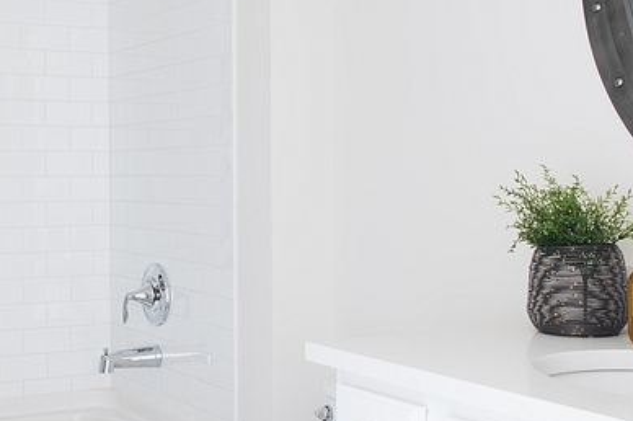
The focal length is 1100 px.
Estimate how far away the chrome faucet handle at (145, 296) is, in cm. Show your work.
Edges: (154, 263), (154, 325)
Physical span ≈ 18.6 cm
Apparent span = 325 − 263 = 62 px
Distance = focal length × physical span ÷ apparent span = 1100 × 18.6 ÷ 62 = 330.0 cm
